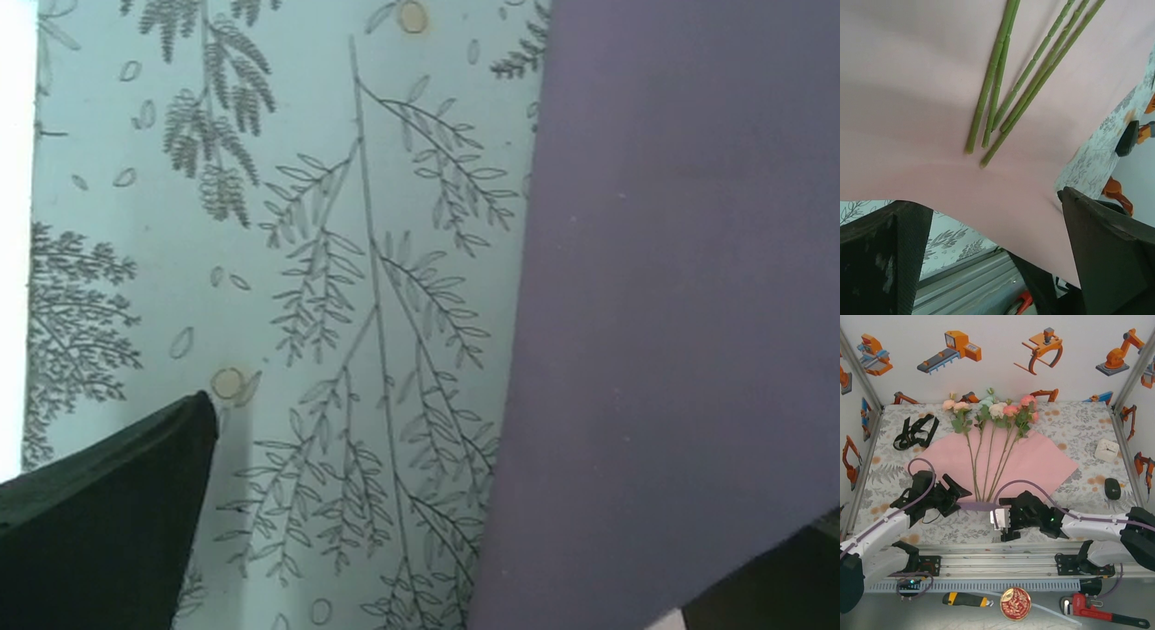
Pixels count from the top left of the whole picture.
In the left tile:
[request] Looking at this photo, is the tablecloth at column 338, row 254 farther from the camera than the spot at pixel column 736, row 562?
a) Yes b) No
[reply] a
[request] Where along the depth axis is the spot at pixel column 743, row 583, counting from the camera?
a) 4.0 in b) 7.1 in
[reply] a
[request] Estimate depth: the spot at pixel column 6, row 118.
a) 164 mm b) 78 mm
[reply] a
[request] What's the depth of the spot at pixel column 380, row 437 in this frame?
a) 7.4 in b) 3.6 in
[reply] a
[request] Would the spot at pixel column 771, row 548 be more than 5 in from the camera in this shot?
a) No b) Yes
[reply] a
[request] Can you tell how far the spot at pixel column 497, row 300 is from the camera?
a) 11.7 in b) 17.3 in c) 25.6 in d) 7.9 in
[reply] d
